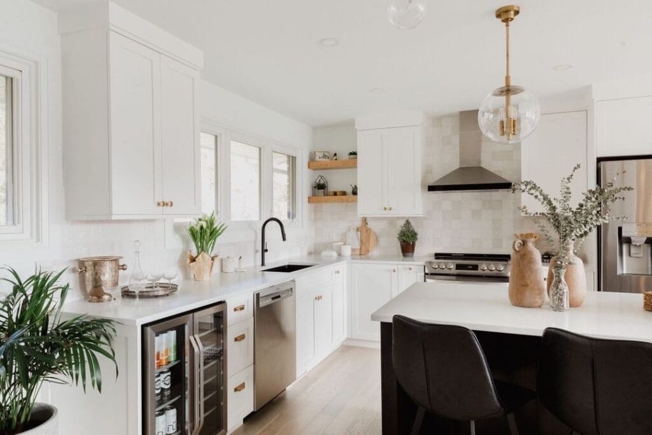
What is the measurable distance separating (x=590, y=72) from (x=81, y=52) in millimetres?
3549

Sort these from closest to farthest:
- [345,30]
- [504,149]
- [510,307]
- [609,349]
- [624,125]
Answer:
[609,349], [510,307], [345,30], [624,125], [504,149]

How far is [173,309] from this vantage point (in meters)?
2.23

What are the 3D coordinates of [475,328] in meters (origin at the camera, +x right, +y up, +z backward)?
(0.61, -0.45, -1.79)

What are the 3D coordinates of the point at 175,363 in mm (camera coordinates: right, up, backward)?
(-791, -766, -2301)

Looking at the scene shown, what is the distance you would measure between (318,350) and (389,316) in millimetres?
2171

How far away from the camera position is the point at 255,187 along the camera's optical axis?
4.35 metres

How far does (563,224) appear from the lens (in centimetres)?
196

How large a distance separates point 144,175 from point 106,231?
1.49 feet

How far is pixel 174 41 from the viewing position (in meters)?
2.70

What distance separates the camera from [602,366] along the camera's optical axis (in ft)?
4.66

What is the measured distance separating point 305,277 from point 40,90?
7.43 feet

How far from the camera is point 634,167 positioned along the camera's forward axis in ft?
11.6

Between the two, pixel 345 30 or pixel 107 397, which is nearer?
pixel 107 397

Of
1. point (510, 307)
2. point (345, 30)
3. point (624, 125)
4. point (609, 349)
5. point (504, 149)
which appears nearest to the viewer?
point (609, 349)

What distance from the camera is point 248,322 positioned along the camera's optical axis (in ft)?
9.47

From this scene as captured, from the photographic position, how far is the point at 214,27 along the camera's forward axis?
256 cm

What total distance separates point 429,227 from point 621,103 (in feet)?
6.88

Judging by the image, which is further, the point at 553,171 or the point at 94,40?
the point at 553,171

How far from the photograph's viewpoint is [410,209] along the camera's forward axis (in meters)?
4.67

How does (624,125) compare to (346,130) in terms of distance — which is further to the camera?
(346,130)

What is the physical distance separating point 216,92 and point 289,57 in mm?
913

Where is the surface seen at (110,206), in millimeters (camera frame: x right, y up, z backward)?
(-1154, 61, -2346)
